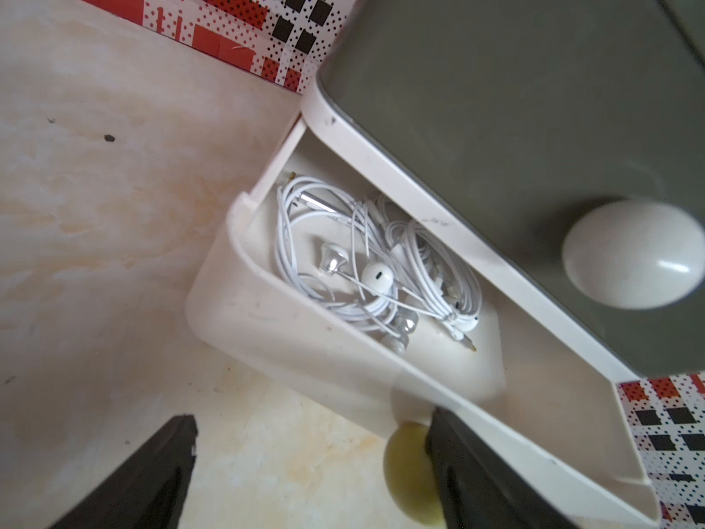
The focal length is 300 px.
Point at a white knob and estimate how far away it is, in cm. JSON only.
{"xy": [638, 252], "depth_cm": 7.8}
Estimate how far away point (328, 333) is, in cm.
8.1
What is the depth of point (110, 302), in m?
0.169
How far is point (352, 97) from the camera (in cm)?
9.0
